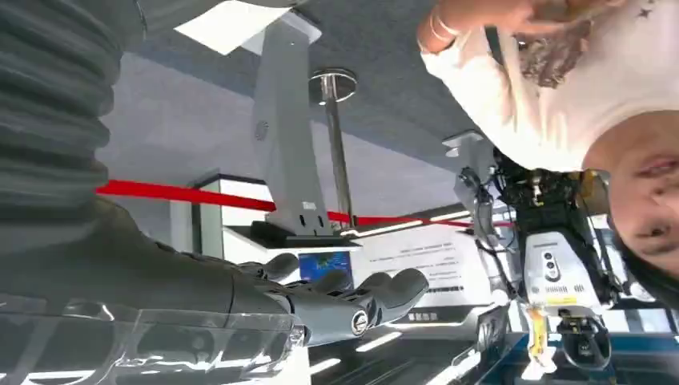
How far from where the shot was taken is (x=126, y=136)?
8.194ft

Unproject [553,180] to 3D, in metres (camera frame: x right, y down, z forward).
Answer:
(0.929, -0.064, 1.497)

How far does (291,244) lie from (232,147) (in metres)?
1.93

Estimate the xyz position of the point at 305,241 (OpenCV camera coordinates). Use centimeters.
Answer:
(-12.7, 16.7, 127.8)

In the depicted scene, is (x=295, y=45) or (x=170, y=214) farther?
(x=170, y=214)

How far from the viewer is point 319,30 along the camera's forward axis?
1631mm

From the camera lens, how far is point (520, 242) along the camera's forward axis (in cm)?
159.8

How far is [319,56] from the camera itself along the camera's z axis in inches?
71.39

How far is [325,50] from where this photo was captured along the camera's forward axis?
1776mm

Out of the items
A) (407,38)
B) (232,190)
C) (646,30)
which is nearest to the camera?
(646,30)

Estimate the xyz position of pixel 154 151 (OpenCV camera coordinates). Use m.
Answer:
(-1.491, -0.358, 2.780)

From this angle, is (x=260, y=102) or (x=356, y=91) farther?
(x=356, y=91)

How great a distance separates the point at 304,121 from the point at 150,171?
7.526ft

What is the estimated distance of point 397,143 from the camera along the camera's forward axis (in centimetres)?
305.4

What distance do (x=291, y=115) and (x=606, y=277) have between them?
58.20 inches

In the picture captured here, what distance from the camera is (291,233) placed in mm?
1304

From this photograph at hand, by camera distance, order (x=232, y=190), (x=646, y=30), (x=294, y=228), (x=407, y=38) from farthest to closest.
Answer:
(x=232, y=190), (x=407, y=38), (x=294, y=228), (x=646, y=30)

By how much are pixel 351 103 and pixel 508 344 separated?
12.121ft

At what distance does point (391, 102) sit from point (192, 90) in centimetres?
127.2

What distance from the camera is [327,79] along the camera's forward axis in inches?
77.03

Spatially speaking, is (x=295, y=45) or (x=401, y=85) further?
(x=401, y=85)

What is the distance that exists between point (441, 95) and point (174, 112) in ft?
5.89

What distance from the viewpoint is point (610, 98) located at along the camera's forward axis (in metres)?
0.53
